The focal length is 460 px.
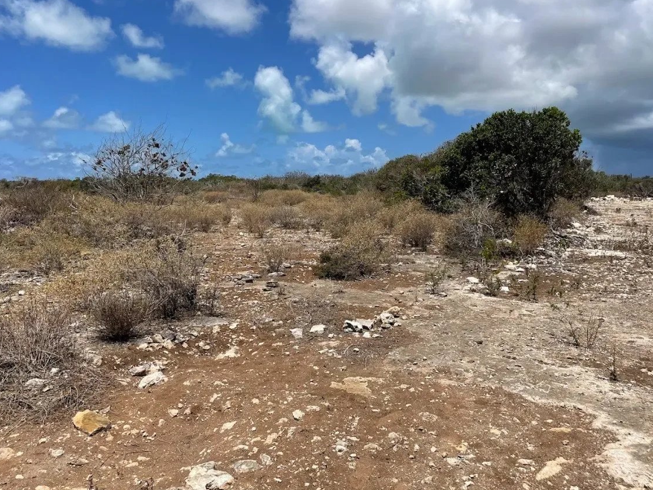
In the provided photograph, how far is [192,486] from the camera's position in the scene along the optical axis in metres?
2.76

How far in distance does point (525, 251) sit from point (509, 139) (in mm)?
4282

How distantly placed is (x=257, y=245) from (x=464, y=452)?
28.9 feet

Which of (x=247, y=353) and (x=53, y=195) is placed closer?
(x=247, y=353)

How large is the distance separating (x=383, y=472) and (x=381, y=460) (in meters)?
0.11

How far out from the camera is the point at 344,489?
9.05 feet

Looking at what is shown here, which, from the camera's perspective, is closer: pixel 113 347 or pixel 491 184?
pixel 113 347

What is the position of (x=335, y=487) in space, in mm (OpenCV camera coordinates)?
(56, 1477, 2773)

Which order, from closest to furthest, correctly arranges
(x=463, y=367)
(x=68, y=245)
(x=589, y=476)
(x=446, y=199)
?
(x=589, y=476) < (x=463, y=367) < (x=68, y=245) < (x=446, y=199)

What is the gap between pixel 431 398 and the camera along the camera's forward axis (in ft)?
12.5

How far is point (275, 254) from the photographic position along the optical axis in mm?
8358

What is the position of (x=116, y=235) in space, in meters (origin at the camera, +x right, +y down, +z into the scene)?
(-4.19, -0.18, 9.19)

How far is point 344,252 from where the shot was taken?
8175 mm

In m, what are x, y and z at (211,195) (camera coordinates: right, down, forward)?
(-6.06, -2.62, 24.24)

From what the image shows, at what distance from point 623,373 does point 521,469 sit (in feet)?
6.68

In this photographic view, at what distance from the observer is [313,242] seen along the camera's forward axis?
39.1ft

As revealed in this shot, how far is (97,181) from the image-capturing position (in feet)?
42.0

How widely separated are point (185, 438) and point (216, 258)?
6.42m

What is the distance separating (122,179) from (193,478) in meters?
11.5

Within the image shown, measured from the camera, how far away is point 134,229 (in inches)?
394

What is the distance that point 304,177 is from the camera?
3418 centimetres

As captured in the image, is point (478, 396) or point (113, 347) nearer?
point (478, 396)

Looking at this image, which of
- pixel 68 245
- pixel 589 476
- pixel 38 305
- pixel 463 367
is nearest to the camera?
pixel 589 476
